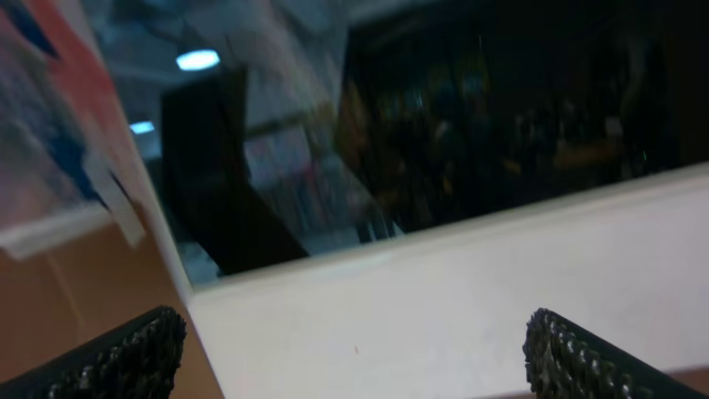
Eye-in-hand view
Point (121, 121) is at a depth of 71 cm.
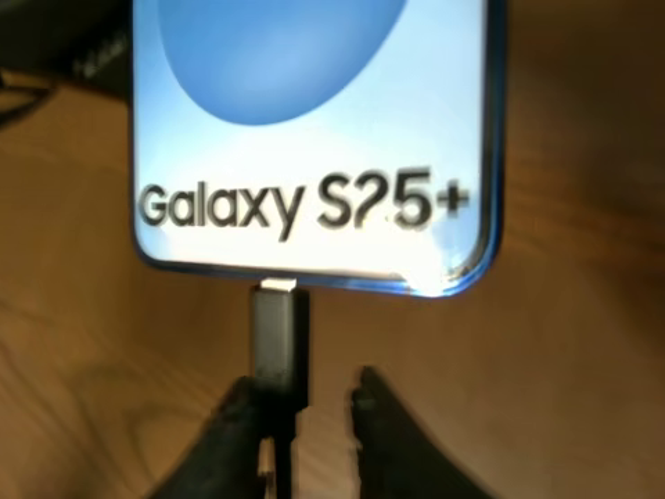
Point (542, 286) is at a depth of 27 cm.
